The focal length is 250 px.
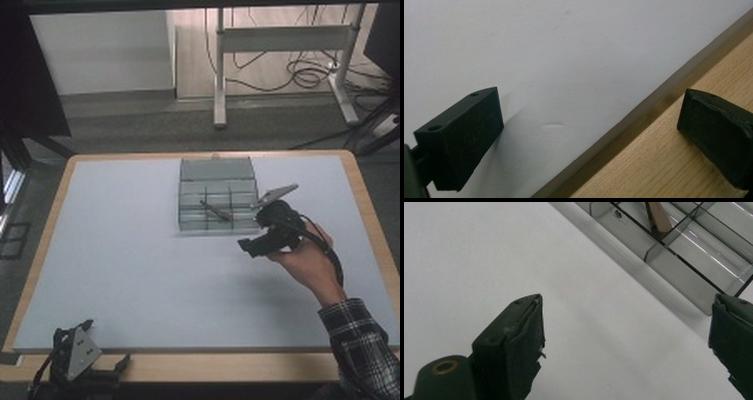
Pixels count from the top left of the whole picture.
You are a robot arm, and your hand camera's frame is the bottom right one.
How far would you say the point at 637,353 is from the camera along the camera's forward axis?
17.3cm

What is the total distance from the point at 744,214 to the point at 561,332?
18.9 cm

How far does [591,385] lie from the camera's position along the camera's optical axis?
6.64 inches

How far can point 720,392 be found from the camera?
160mm

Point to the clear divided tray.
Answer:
[732,276]

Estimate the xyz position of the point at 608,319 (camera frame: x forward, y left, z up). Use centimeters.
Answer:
(18.4, -2.2, -1.3)

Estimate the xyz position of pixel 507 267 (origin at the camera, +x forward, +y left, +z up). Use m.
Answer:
(0.204, 0.055, 0.026)

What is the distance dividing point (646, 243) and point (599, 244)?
0.05 meters

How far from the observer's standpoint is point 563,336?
18.2 centimetres

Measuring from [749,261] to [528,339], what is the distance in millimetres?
180

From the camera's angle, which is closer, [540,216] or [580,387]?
[580,387]

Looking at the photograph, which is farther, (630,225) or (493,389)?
(630,225)

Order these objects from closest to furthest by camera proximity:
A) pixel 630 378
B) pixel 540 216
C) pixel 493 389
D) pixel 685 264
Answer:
pixel 493 389 → pixel 685 264 → pixel 630 378 → pixel 540 216

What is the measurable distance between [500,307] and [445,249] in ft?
0.23

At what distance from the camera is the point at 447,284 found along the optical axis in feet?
0.67

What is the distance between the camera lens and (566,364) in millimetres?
175

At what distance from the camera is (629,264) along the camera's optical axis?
0.650 ft

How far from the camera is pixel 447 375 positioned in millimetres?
66
